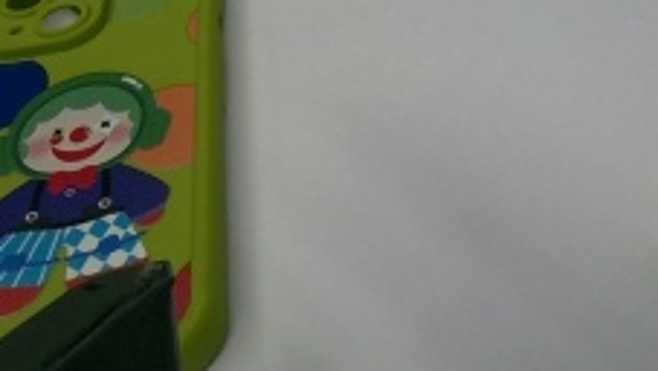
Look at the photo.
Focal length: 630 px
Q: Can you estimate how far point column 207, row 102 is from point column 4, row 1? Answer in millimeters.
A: approx. 90 millimeters
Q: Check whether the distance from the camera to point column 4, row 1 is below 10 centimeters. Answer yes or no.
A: no
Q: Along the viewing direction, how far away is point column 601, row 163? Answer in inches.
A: approx. 6.2 inches
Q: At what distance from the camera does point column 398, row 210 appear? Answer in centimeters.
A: approx. 16.1 centimeters
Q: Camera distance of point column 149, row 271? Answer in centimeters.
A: approx. 8.4 centimeters
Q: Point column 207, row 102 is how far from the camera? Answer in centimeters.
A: approx. 18.1 centimeters
